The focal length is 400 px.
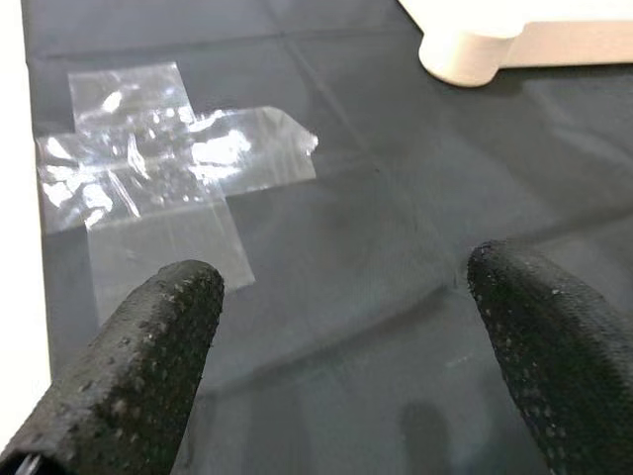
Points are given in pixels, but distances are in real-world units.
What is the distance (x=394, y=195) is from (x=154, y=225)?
111mm

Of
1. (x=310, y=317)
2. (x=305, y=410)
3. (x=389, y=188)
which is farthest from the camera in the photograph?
(x=389, y=188)

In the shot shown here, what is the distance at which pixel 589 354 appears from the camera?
61 mm

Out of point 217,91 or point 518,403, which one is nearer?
point 518,403

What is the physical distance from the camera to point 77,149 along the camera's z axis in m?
0.187

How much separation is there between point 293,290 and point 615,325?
112 millimetres

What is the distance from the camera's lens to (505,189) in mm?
214

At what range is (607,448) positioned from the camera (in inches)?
2.30

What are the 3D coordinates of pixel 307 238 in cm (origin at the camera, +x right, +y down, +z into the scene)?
(-0.5, 0.0, 17.3)

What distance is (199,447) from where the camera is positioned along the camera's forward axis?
0.122 meters

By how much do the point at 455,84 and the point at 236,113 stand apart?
0.488 ft

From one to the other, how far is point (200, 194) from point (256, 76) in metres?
0.098

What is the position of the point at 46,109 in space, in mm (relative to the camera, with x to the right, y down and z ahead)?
(-138, -66, 201)

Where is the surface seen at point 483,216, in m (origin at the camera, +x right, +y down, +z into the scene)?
(0.082, -0.011, 0.199)

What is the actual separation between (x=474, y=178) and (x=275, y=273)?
12.4cm

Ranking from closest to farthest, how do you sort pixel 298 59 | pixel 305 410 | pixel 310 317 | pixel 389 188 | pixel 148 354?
pixel 148 354 < pixel 305 410 < pixel 310 317 < pixel 389 188 < pixel 298 59

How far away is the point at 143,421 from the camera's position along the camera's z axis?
0.200ft

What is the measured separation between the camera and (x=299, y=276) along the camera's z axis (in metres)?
0.162

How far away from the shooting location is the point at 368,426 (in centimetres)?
13.3

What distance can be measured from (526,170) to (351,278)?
0.135 metres

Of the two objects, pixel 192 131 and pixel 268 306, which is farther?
pixel 192 131

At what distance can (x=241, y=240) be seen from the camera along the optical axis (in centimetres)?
16.8
